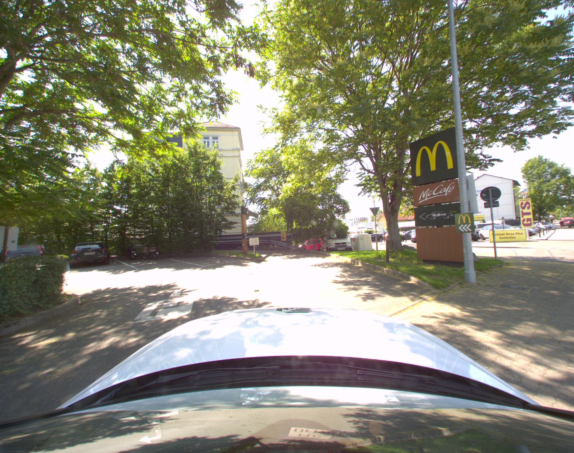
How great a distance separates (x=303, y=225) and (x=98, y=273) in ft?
39.5

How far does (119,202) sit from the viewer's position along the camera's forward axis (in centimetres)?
1491

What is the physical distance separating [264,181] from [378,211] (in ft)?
34.1

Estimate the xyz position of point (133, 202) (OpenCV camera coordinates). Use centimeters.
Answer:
(-1101, -157, 1501)

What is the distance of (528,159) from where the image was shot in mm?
54001

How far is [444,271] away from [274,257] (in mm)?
9573

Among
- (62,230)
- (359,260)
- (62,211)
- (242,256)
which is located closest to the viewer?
(62,211)

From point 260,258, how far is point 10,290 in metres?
9.36

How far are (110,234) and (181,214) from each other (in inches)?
276

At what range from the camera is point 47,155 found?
3.53m

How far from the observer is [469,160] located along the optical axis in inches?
306

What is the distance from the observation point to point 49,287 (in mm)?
4538

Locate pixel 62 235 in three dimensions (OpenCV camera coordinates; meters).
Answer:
(-17.64, 0.78, 16.61)

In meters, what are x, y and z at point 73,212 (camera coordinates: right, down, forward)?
(-5.92, -0.35, 5.85)

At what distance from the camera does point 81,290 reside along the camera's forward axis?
7130 mm

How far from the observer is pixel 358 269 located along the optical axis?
26.5 ft

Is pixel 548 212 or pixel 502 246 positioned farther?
pixel 548 212

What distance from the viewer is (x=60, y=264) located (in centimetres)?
477

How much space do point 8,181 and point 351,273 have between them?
28.3ft

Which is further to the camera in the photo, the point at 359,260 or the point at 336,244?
the point at 336,244

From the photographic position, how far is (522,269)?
6939 millimetres

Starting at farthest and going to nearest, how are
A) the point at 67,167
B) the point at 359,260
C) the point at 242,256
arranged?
the point at 242,256 → the point at 359,260 → the point at 67,167

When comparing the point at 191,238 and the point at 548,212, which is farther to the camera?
the point at 548,212
